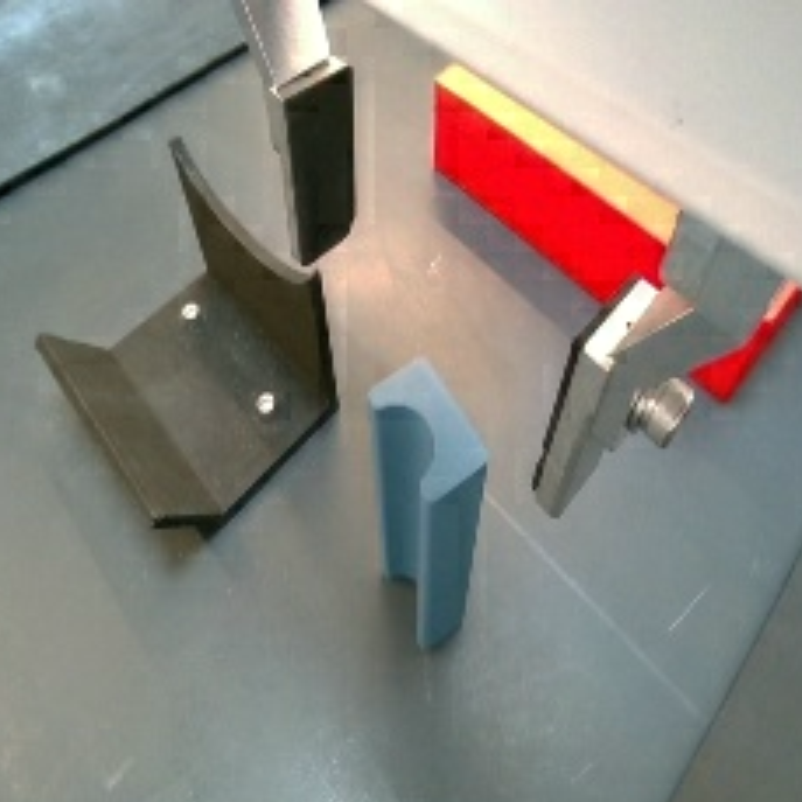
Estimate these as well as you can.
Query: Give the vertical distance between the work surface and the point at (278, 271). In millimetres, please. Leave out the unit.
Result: 60
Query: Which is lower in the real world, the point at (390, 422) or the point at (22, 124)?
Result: point at (22, 124)
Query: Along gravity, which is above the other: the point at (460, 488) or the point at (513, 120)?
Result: point at (460, 488)
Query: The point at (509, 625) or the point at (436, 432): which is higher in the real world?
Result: point at (436, 432)
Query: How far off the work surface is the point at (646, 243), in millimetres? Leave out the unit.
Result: 44
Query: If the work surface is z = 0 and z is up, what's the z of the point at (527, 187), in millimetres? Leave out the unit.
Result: 28
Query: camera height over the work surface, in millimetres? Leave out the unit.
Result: 241
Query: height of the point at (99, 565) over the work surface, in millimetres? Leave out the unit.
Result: 0
